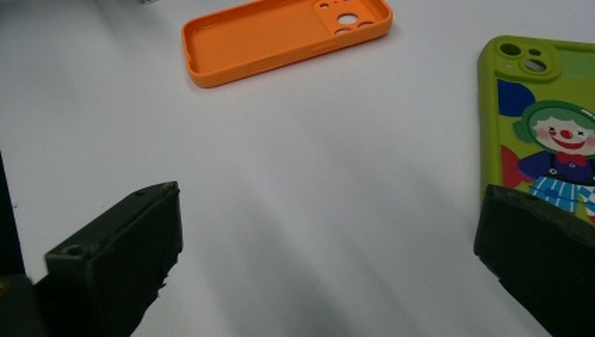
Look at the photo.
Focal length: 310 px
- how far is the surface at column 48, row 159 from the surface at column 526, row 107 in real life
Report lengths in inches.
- around 11.3 in
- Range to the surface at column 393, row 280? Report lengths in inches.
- around 5.2 in
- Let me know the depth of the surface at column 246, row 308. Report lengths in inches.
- around 5.2 in
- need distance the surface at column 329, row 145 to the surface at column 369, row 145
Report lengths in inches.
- around 0.9 in
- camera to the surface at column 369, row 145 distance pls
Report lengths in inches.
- around 6.7 in
